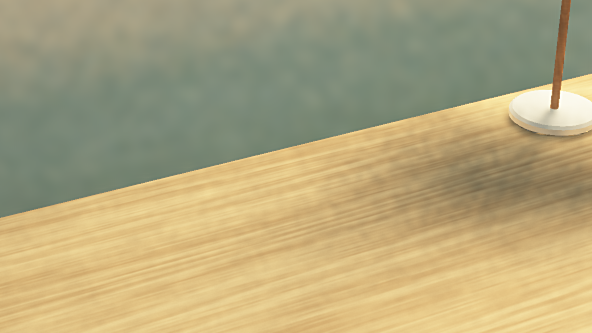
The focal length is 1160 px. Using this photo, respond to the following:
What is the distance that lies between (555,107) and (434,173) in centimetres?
12.0

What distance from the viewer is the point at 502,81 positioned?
1.037 m

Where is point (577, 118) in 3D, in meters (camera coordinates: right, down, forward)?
(0.194, -0.033, 0.804)

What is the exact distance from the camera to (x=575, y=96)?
835mm

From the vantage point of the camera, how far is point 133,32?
0.847 m

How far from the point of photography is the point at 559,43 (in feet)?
2.603

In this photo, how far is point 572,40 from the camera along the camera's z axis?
1.054 metres

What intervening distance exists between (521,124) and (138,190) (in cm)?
27.0

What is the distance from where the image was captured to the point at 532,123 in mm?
800

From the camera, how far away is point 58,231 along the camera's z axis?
27.27 inches

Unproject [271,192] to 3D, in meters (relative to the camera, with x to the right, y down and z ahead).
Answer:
(-0.016, 0.016, 0.733)

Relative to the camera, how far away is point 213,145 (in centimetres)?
92.3

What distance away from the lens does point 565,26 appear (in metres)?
0.787

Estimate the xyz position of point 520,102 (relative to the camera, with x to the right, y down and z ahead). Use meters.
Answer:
(0.159, -0.045, 0.827)
